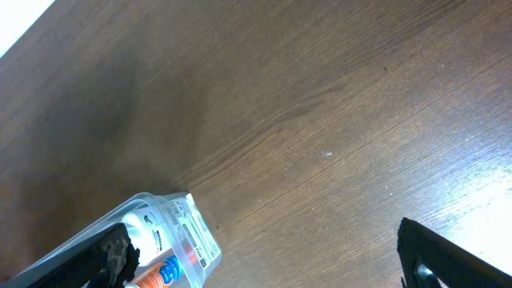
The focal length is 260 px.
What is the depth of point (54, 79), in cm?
45.3
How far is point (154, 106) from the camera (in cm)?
39.9
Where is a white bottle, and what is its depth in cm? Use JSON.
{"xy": [146, 234], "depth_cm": 28.7}
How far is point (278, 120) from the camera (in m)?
0.348
